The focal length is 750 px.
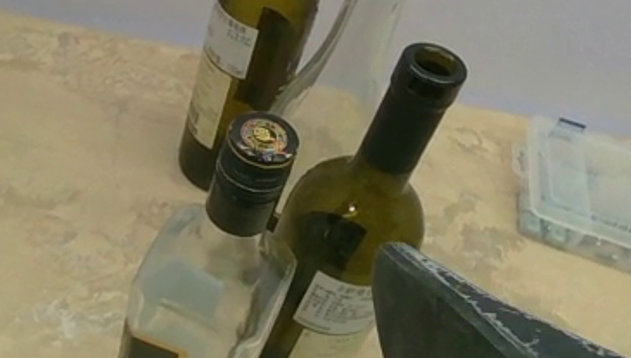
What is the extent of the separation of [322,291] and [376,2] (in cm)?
15.9

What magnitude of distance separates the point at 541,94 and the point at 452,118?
0.341ft

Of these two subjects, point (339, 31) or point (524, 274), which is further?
point (524, 274)

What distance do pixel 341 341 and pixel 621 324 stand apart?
34.6cm

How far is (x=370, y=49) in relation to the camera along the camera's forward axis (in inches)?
17.28

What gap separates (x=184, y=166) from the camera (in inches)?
25.34

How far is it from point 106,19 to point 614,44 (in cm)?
51.7

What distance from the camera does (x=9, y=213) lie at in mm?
563

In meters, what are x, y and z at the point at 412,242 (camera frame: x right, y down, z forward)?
(0.047, 0.032, 0.399)

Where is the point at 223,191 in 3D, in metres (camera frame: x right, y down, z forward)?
(-0.038, 0.005, 0.301)

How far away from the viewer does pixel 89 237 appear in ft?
1.87

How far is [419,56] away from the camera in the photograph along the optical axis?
0.34 m

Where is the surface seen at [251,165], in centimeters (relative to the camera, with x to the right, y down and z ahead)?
(-2.6, -0.6, 28.7)

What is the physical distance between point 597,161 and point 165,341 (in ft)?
1.82

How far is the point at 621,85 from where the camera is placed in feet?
2.73

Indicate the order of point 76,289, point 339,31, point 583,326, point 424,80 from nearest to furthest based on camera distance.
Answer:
point 424,80, point 339,31, point 76,289, point 583,326

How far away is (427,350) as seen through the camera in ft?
0.39

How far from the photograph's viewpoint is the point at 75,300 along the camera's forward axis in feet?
1.74

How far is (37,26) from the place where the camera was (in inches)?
28.52

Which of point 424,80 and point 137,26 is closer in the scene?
point 424,80

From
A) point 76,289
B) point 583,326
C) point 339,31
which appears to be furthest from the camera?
point 583,326

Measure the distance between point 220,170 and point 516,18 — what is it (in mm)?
550

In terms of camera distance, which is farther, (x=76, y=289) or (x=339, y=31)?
(x=76, y=289)
